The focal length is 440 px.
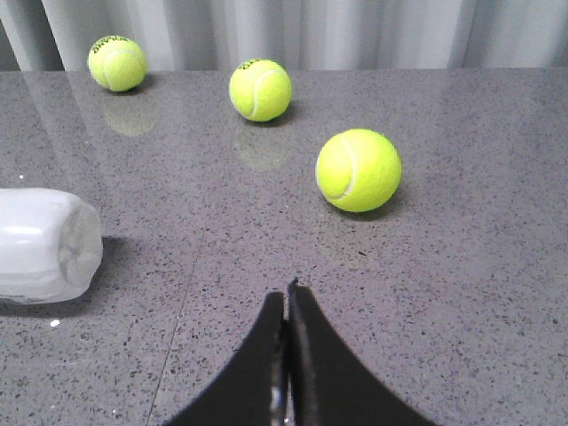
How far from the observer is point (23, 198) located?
284 millimetres

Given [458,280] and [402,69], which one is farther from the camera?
[402,69]

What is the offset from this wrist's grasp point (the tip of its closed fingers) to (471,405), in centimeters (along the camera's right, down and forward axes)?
(9.9, 7.6, 11.9)

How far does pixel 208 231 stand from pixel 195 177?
0.078 metres

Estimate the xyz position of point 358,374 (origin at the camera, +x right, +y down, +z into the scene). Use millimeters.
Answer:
(13, 29, 75)

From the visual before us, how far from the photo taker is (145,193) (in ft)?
1.280

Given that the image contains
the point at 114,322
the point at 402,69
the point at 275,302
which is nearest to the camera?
the point at 275,302

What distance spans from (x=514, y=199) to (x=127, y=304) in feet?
1.044

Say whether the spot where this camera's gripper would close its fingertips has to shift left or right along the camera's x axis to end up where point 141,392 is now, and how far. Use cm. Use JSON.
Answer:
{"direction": "left", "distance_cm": 8.1}

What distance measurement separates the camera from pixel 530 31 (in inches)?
23.09

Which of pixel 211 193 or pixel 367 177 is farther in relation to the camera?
pixel 211 193

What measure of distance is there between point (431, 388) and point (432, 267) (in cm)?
9.3

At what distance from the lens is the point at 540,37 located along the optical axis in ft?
1.933

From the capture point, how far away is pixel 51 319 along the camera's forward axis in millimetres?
287

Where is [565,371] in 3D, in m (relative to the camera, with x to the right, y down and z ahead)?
(0.161, 0.096, 0.249)

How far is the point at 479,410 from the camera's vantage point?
233 mm

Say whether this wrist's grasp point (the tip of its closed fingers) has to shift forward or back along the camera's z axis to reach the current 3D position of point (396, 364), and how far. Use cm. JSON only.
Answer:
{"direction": "forward", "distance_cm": 13.8}

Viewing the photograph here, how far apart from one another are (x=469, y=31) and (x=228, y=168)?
0.403 m

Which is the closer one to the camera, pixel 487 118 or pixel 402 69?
pixel 487 118

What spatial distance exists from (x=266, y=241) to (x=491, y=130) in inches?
11.32

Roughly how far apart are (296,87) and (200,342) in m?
0.384

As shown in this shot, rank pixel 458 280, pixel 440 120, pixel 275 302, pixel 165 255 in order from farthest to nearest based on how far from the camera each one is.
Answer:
pixel 440 120 → pixel 165 255 → pixel 458 280 → pixel 275 302

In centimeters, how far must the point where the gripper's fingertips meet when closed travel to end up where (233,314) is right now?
17.6

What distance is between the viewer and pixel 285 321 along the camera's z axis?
0.095 m

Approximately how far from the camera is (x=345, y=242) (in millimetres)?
335

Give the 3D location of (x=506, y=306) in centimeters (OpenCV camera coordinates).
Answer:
(14.6, 6.7, 28.6)

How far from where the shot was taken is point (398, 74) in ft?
1.934
